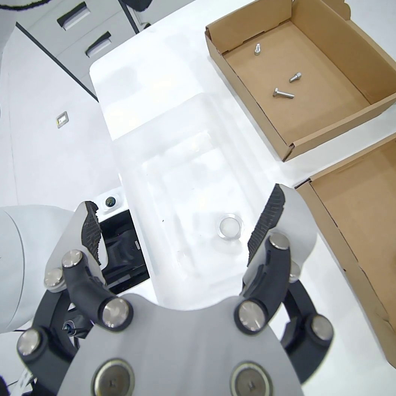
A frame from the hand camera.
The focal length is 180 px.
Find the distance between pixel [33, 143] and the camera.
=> About 1.420 m
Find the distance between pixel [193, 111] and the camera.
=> About 0.334 m
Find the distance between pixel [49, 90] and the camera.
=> About 1.477 m
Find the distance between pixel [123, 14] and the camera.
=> About 0.654 m
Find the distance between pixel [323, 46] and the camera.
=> About 0.355 m
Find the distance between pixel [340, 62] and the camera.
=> About 0.343 m
